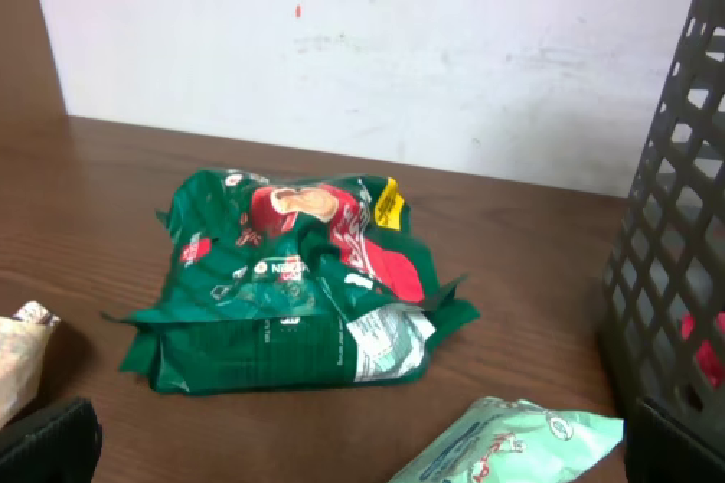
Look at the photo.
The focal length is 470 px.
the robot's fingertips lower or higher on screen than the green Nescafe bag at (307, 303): Lower.
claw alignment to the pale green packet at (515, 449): Right 8.8 cm, down 10.1 cm.
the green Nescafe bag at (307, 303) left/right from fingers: Left 1.0 cm.
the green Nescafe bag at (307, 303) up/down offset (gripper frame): Down 7.2 cm.
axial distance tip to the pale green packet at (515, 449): 8.4 cm.
